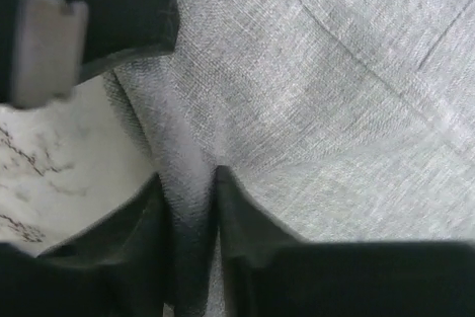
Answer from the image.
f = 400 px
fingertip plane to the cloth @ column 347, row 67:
0.037m.
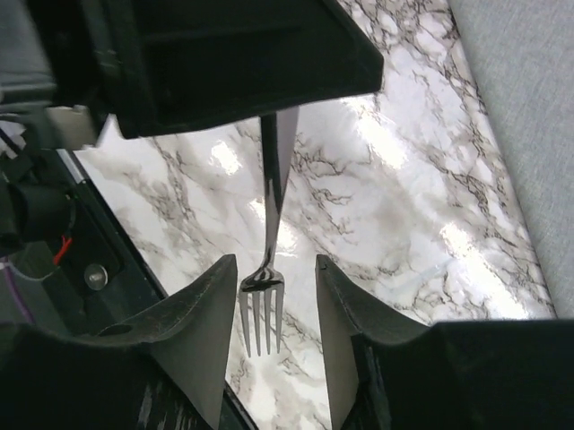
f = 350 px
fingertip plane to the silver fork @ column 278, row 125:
0.027m.
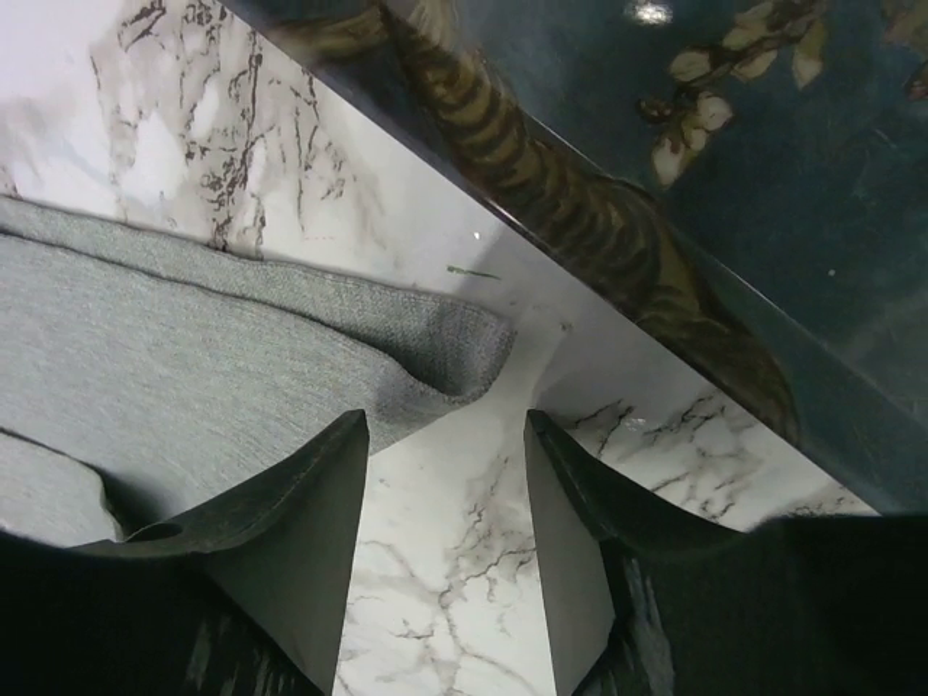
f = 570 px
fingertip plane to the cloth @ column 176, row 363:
0.053m.
